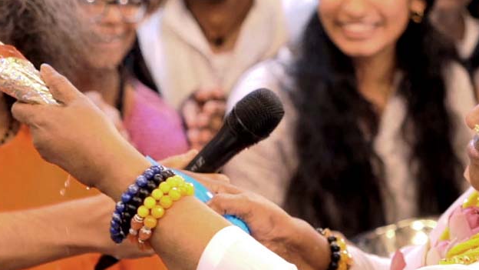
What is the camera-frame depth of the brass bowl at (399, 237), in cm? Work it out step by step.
Edge pixels: (360, 248), (436, 218)
Real size across the view ≈ 22.8 cm
Size in the image = √((436 − 360)² + (248 − 218)²) = 82 px
Focal length ≈ 1150 px
Distance = focal length × real size ÷ size in the image = 1150 × 22.8 ÷ 82 = 319.8 cm
